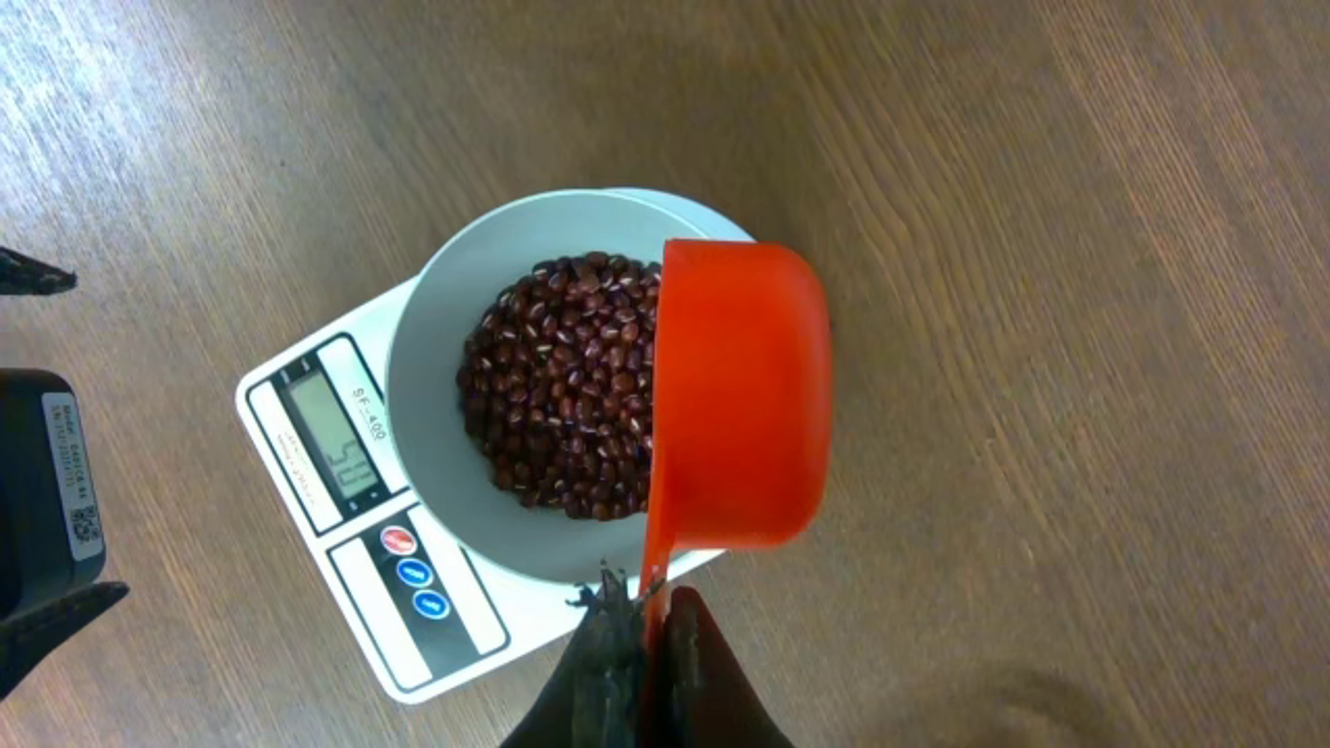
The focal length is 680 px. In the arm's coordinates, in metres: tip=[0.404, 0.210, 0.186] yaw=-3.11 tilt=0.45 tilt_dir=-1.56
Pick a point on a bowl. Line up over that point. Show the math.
Bowl: pixel (570, 221)
Going straight down, the gripper lands at: (656, 479)
Error right in the image ≈ -0.029 m
Error up in the image ≈ 0.087 m
Image right, in the arm's axes = (cos(yaw), sin(yaw)) = (cos(-3.11), sin(-3.11)) = (-1.000, -0.032)
Image up, in the arm's axes = (-sin(yaw), cos(yaw)) = (0.032, -1.000)
Move = error right × image right + error up × image up = -0.029 × (-1.000, -0.032) + 0.087 × (0.032, -1.000) = (0.032, -0.086) m
Goal = tip + move = (0.404, 0.210) + (0.032, -0.086) = (0.436, 0.124) m
Distance to move = √(0.032² + (-0.086)²) = 0.092 m
Already lined up (within 0.02 m)? 0.092 ≥ 0.02, so no
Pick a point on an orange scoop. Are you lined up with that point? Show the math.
Orange scoop: pixel (740, 429)
Going straight down, the gripper lands at: (656, 479)
Error right in the image ≈ 0.011 m
Error up in the image ≈ 0.027 m
Image right, in the arm's axes = (cos(yaw), sin(yaw)) = (cos(-3.11), sin(-3.11)) = (-1.000, -0.032)
Image up, in the arm's axes = (-sin(yaw), cos(yaw)) = (0.032, -1.000)
Move = error right × image right + error up × image up = 0.011 × (-1.000, -0.032) + 0.027 × (0.032, -1.000) = (-0.010, -0.027) m
Goal = tip + move = (0.404, 0.210) + (-0.010, -0.027) = (0.394, 0.183) m
Distance to move = √((-0.010)² + (-0.027)²) = 0.029 m
Lined up (within 0.02 m)? 0.029 ≥ 0.02, so no
